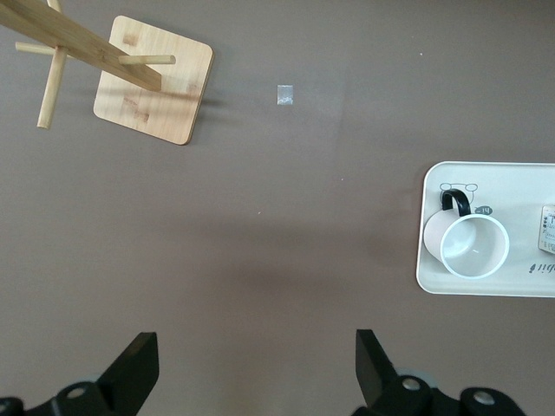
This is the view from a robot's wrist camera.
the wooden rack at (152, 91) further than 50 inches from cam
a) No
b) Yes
a

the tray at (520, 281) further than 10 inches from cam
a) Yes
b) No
a

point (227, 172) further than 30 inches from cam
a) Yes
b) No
b

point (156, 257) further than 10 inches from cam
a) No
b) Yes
b

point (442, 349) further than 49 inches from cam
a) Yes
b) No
b

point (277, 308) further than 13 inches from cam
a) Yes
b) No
a

